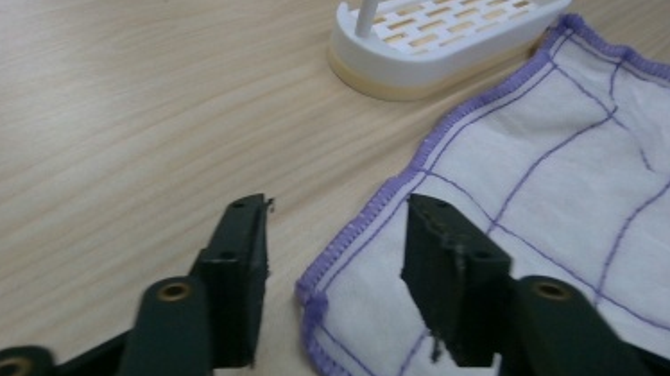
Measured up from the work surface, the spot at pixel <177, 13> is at 0 cm.
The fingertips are 4 cm off the work surface.
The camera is 13 cm above the work surface.
